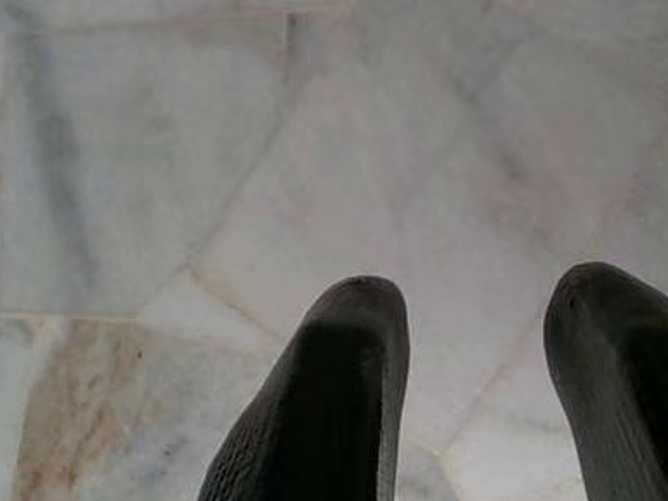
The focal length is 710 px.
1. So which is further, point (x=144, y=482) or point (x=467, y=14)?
Point (x=144, y=482).
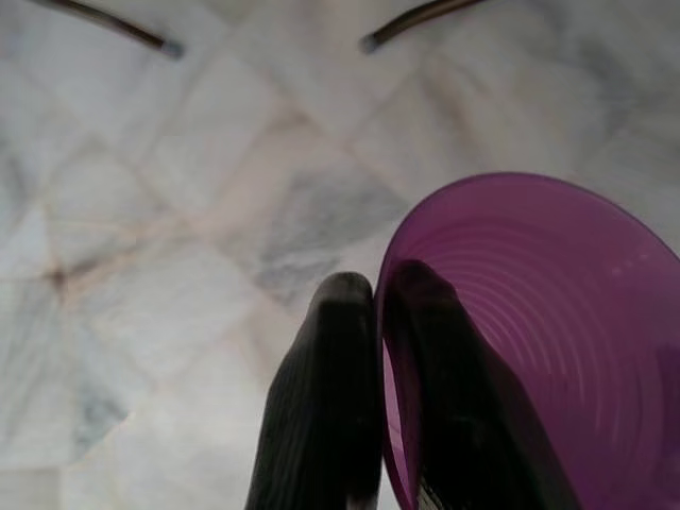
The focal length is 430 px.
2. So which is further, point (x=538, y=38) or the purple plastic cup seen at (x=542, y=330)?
Point (x=538, y=38).
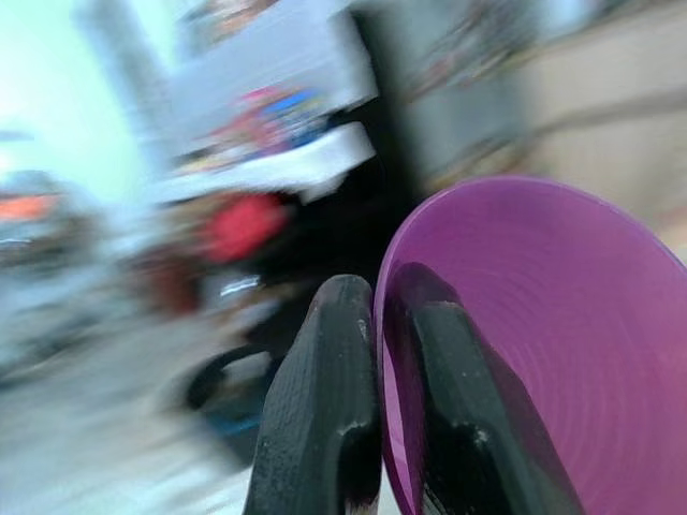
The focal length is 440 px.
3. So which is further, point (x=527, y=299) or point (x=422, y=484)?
Point (x=527, y=299).
